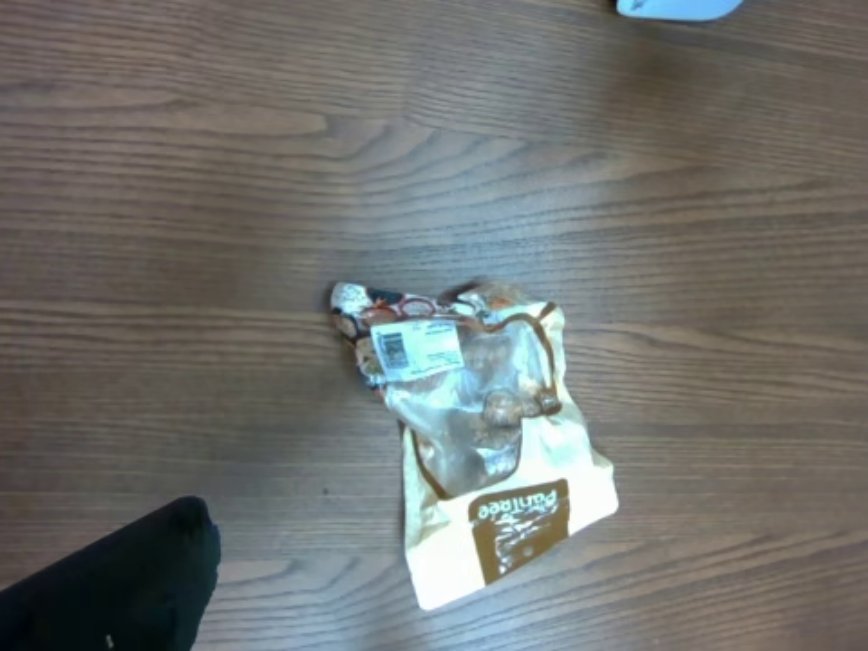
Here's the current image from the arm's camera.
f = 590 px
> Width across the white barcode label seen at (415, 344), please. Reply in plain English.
Best guess: 4.8 centimeters.
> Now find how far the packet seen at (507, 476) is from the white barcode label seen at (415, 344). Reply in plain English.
Close to 10.2 centimeters.
